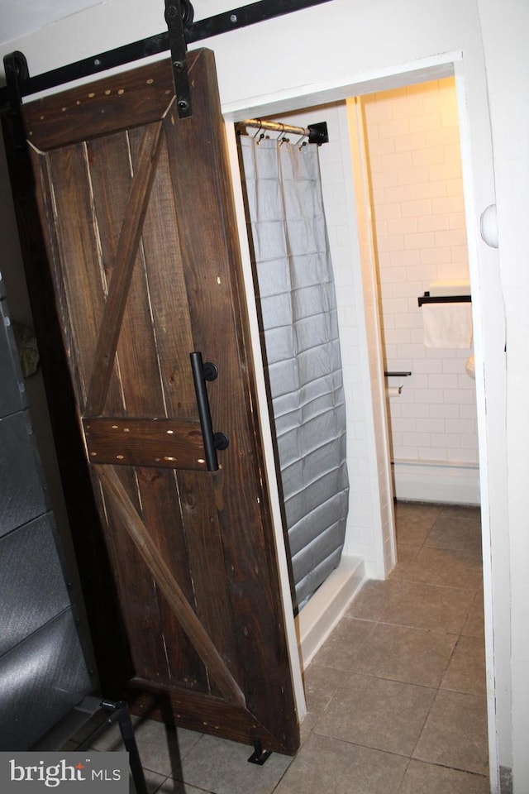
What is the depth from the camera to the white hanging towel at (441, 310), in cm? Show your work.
Edge pixels: (445, 280), (445, 348)
Real size parallel to the image plane ≈ 38.7 cm
Size in pixels = 348 − 280 = 68 px
Focal length ≈ 700 px
Depth = focal length × real size / size in pixels = 700 × 38.7 / 68 = 398.4 cm
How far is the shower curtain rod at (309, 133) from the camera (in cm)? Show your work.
Edge pixels: (237, 127), (328, 131)
Real size parallel to the image plane ≈ 38.3 cm
Size in pixels = √((328 − 237)² + (131 − 127)²) = 91 px
Depth = focal length × real size / size in pixels = 700 × 38.3 / 91 = 294.6 cm
